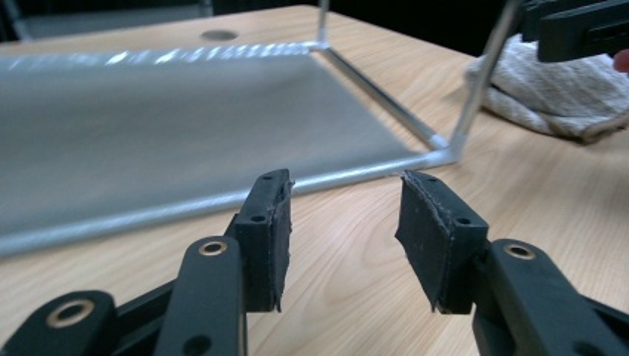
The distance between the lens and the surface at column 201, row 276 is 2.4 in.
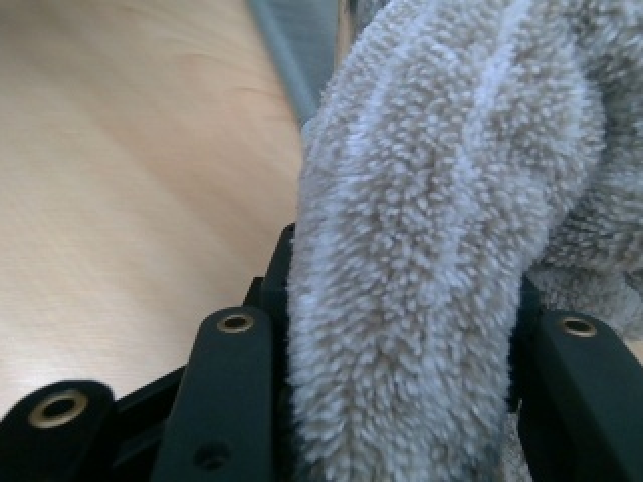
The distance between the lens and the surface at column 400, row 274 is 2.5 in.
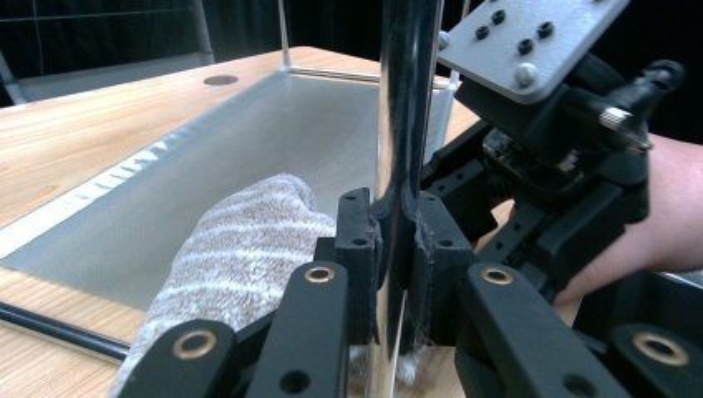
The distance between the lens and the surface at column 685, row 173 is 6.0 in.
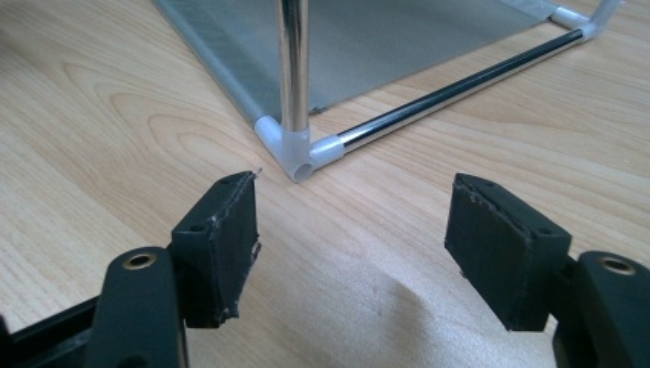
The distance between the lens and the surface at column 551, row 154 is 6.7 in.
